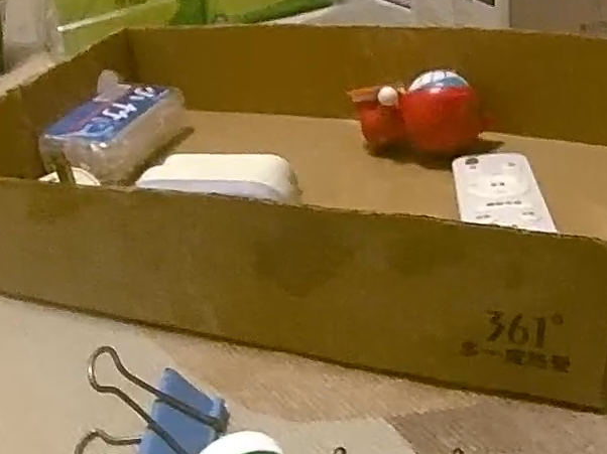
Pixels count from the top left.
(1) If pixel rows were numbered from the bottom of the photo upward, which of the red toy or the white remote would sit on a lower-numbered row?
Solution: the white remote
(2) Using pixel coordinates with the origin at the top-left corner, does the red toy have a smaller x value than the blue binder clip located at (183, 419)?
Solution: no
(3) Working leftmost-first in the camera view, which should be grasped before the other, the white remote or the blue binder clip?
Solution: the blue binder clip
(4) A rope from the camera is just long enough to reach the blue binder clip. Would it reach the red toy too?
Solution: no
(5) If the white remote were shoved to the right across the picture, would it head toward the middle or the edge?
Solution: the edge
